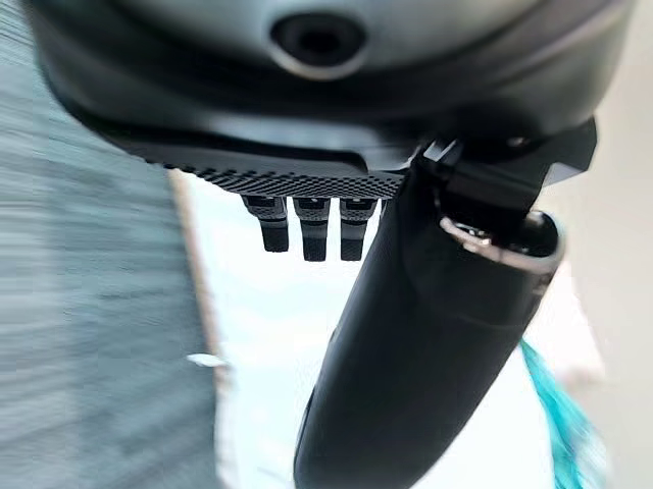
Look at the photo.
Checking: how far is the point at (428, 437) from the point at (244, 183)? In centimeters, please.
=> 8.3cm
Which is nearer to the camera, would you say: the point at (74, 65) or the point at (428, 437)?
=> The point at (74, 65)
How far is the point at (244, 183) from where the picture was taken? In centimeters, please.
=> 8.2cm
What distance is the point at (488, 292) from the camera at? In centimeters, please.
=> 6.3cm
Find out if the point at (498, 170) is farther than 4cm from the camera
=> Yes
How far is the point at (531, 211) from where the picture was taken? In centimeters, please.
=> 6.6cm
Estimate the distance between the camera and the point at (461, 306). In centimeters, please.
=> 6.5cm
